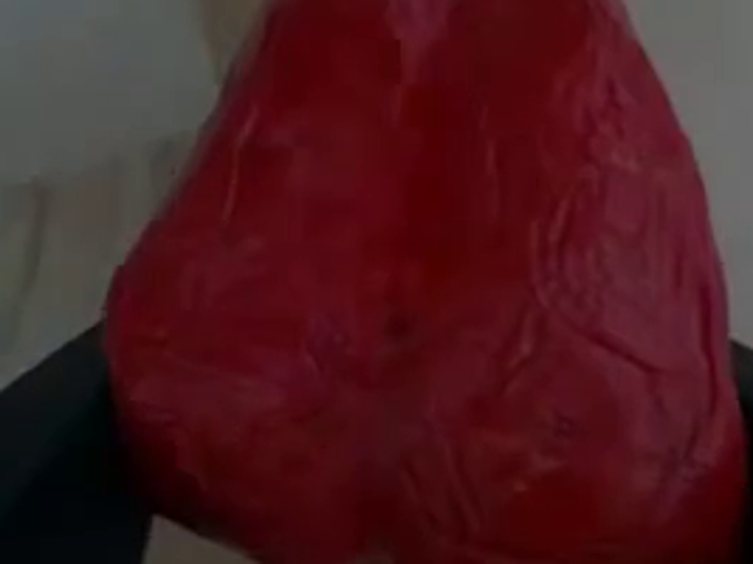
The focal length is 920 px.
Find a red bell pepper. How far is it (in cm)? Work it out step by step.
Location: (418, 336)
Edges: (108, 300), (723, 300)
Span in the image = 723 − 108 = 615 px
Actual span ≈ 5.3 cm
Distance from the camera = focal length × actual span ÷ span in the image = 920 × 5.3 ÷ 615 = 7.9 cm
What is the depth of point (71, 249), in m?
0.15
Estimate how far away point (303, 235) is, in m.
0.08
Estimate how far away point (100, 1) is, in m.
0.16
